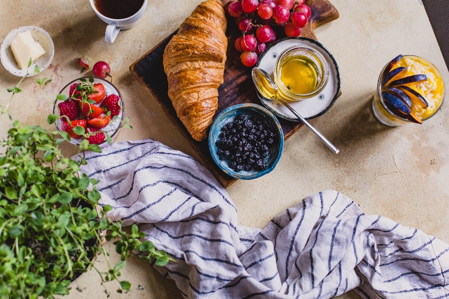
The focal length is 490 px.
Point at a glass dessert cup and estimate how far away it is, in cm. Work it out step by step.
Pixel: (393, 117)
Endpoints: (375, 116), (442, 77)
Apparent span = √((442 − 375)² + (116 − 77)²) = 78 px
True span ≈ 9.2 cm
Depth = focal length × true span / apparent span = 490 × 9.2 / 78 = 57.8 cm
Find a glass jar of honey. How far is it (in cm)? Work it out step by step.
Pixel: (300, 73)
Endpoints: (280, 96), (318, 52)
Apparent span = √((318 − 280)² + (96 − 52)²) = 58 px
True span ≈ 7.0 cm
Depth = focal length × true span / apparent span = 490 × 7.0 / 58 = 59.1 cm
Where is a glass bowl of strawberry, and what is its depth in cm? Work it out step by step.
Pixel: (89, 110)
Endpoints: (59, 93), (119, 128)
Apparent span = √((119 − 59)² + (128 − 93)²) = 69 px
True span ≈ 8.0 cm
Depth = focal length × true span / apparent span = 490 × 8.0 / 69 = 56.8 cm
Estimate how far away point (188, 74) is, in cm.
56.8
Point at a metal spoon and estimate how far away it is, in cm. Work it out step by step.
Pixel: (272, 94)
Endpoints: (253, 72), (337, 153)
Apparent span = √((337 − 253)² + (153 − 72)²) = 117 px
True span ≈ 14.0 cm
Depth = focal length × true span / apparent span = 490 × 14.0 / 117 = 58.6 cm
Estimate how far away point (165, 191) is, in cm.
57.9
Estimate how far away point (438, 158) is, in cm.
63.4
